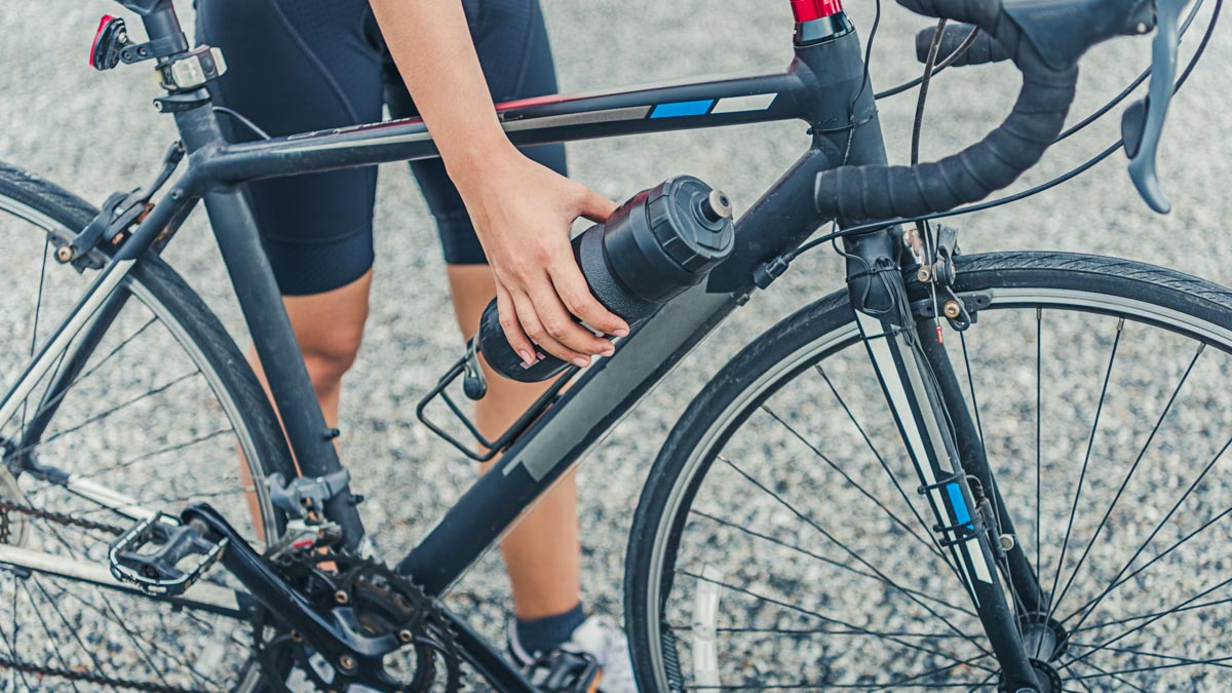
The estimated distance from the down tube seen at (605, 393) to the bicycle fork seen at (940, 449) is 0.26 metres.
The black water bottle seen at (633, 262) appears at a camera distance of 1.18 metres.
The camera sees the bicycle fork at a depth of 1.28 metres.
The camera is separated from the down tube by 1.37 metres.
